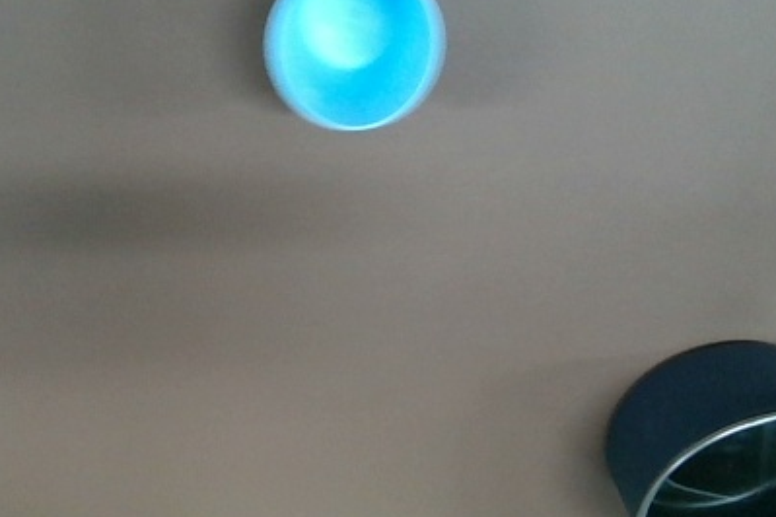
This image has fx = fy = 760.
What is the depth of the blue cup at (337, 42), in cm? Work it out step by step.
Physical size ≈ 9.3 cm
Endpoints: (265, 42), (444, 42)
Size in pixels = 444 − 265 = 179 px
Distance = focal length × physical size / size in pixels = 760 × 9.3 / 179 = 39.5 cm
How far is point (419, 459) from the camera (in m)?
0.566
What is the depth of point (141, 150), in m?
0.448
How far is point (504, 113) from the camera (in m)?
0.431
